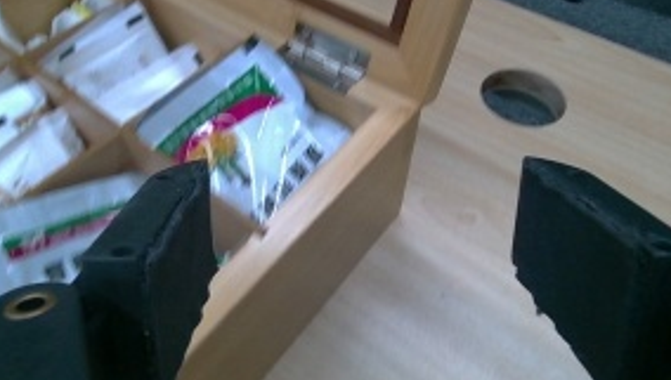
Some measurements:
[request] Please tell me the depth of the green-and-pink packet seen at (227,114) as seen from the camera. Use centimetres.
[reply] From the viewpoint of this photo, the green-and-pink packet seen at (227,114) is 20.8 centimetres away.
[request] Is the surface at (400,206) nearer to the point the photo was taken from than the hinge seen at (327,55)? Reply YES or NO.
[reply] NO
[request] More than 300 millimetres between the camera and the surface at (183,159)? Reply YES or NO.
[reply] NO
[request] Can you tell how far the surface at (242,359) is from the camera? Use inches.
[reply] Relative to the camera, the surface at (242,359) sits at a depth of 7.0 inches.
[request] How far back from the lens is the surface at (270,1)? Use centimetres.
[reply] From the viewpoint of this photo, the surface at (270,1) is 21.8 centimetres away.
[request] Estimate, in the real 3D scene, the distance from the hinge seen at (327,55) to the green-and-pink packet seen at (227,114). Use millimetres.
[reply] distance from the hinge seen at (327,55) to the green-and-pink packet seen at (227,114) is roughly 48 millimetres
